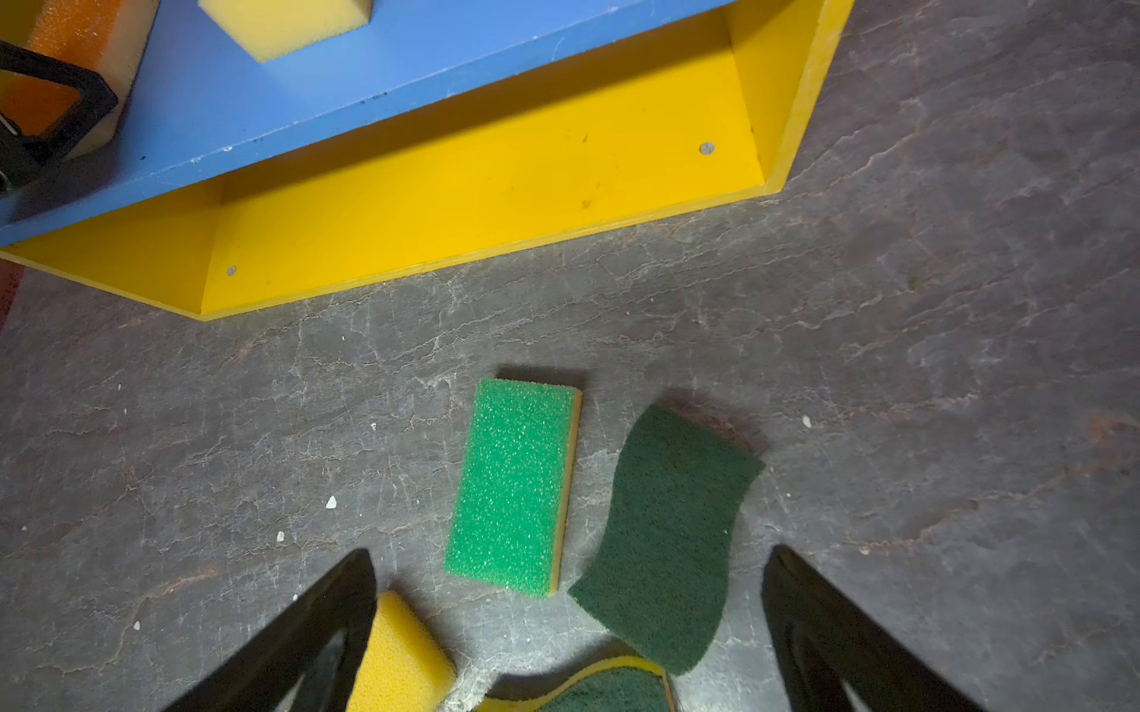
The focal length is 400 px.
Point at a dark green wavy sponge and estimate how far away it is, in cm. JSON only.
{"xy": [651, 589], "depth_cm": 20.6}
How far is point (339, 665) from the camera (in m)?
0.082
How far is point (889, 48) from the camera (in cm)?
27.1
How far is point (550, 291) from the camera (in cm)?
29.4
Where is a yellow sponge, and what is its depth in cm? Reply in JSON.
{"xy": [271, 28], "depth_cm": 19.3}
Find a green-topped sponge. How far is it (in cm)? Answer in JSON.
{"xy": [508, 523], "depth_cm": 23.8}
